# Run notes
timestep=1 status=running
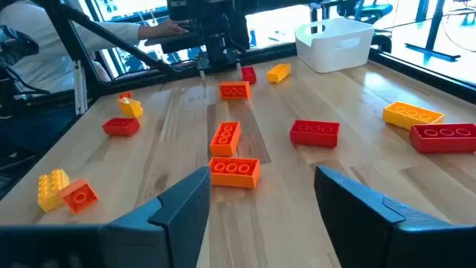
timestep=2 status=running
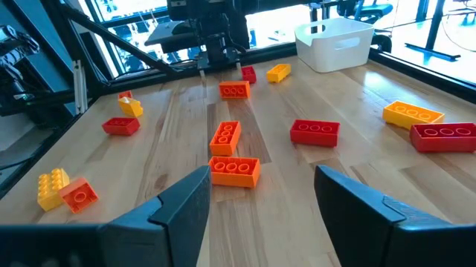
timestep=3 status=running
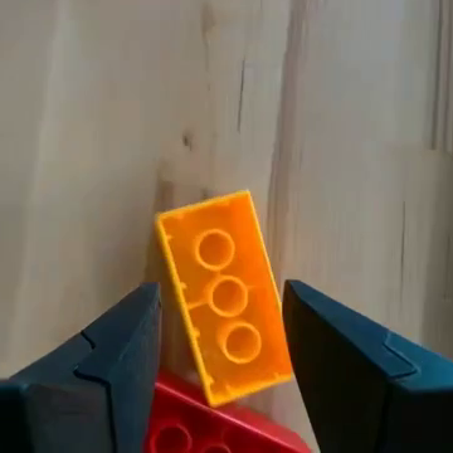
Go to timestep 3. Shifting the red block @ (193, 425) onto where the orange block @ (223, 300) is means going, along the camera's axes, 1.0 centimetres right, 4.0 centimetres up and 0.1 centimetres forward.
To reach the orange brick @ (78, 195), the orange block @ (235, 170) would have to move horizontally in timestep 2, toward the left.
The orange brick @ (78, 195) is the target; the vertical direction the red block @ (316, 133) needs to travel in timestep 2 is down.
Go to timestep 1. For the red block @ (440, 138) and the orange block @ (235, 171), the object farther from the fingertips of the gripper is the red block.
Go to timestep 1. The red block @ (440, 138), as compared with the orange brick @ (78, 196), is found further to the right in the image.
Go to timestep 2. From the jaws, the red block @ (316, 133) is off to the right as seen in the photo.
